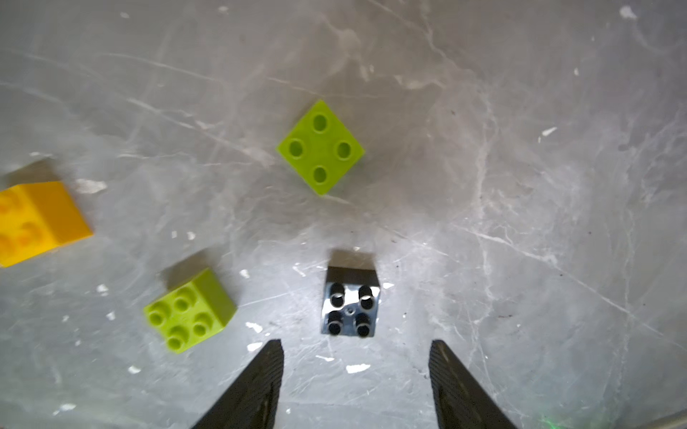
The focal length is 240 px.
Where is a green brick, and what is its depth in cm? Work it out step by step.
Location: (320, 148)
Endpoints: (297, 123), (345, 173)
Size in pixels = sqrt((345 - 297)^2 + (173 - 123)^2) = 69 px
Real size ≈ 3.3 cm
Depth = focal length * real size / size in pixels = 240 * 3.3 / 69 = 11.5 cm
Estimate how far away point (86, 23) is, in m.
0.122
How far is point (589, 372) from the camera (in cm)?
18.0
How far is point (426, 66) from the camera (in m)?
0.133
